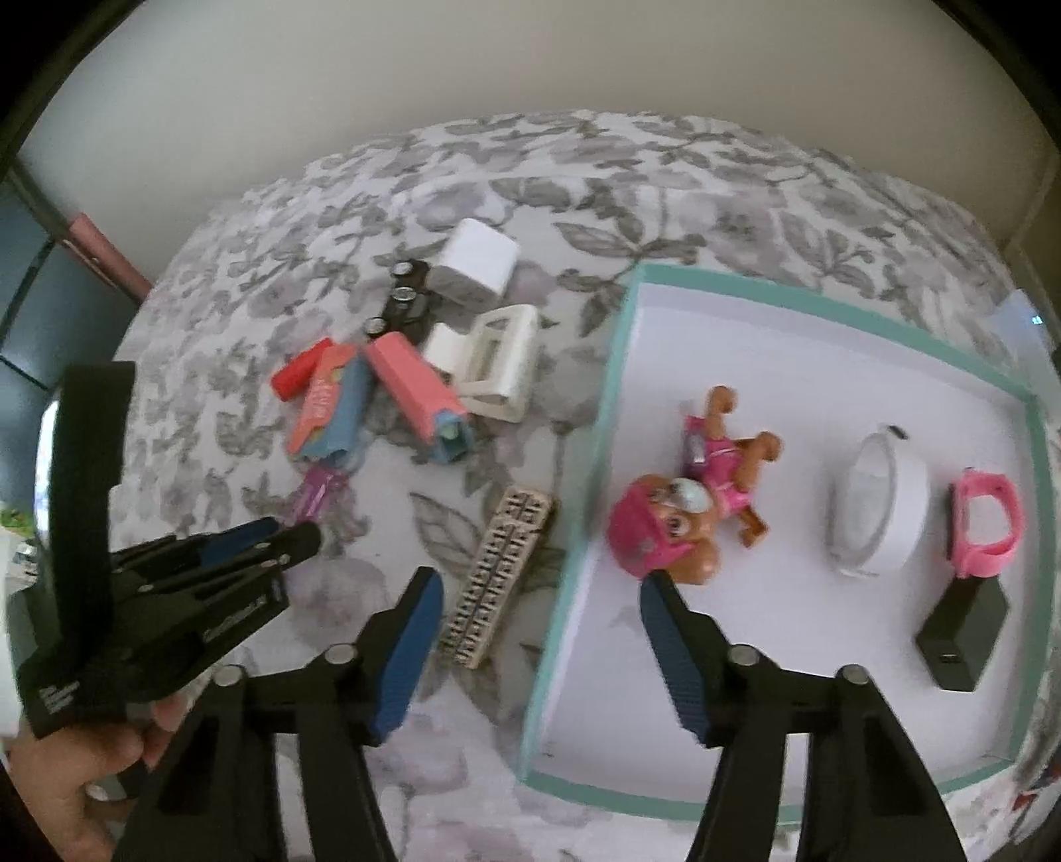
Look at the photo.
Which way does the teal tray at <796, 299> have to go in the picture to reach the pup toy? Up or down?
down
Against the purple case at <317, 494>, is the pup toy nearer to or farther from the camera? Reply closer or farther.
closer
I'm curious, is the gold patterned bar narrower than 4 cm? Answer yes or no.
yes
